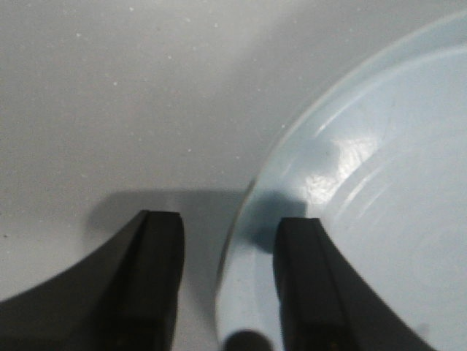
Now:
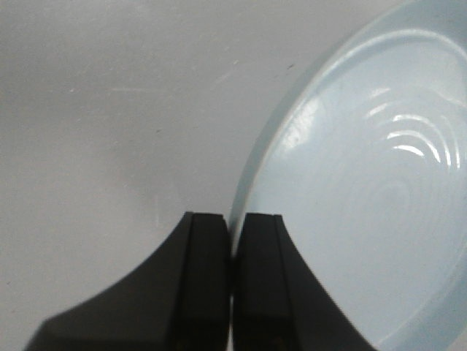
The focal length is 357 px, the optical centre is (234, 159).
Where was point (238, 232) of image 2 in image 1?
on the gripper
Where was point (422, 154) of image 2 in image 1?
out of view
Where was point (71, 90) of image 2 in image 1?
out of view
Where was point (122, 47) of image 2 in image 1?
out of view
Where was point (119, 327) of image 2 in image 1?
on the gripper
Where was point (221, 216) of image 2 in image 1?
on the gripper
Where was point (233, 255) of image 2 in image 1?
on the gripper
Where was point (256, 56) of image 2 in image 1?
out of view
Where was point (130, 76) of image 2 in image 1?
out of view
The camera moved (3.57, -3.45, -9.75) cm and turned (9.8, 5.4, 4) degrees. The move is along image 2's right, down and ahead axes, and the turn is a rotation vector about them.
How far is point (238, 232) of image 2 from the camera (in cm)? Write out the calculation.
In image 1: it moves with the camera, so can't triangulate
Estimated depth ≈ 11.1 cm
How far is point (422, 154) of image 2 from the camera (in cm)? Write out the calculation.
In image 1: out of view, so can't triangulate
Estimated depth ≈ 16.0 cm
